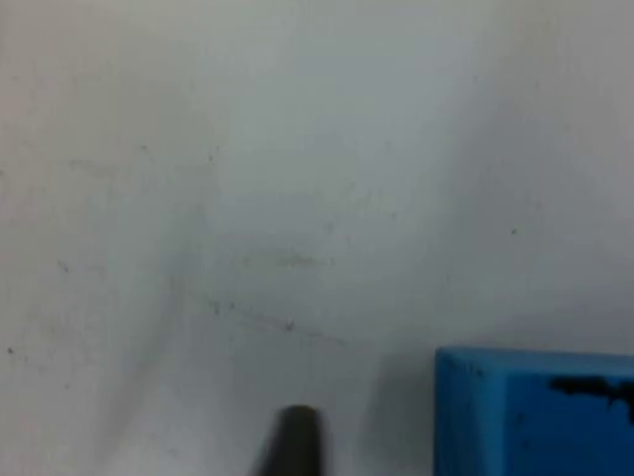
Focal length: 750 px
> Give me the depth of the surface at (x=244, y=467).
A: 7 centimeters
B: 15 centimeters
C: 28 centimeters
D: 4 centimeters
B
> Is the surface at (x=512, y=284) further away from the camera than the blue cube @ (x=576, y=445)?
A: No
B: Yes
B
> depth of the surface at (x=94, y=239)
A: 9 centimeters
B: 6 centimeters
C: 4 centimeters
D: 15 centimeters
D
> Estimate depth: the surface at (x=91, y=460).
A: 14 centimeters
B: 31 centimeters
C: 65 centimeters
A
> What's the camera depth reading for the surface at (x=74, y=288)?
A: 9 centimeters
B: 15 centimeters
B
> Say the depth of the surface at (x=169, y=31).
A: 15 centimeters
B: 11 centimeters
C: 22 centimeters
A
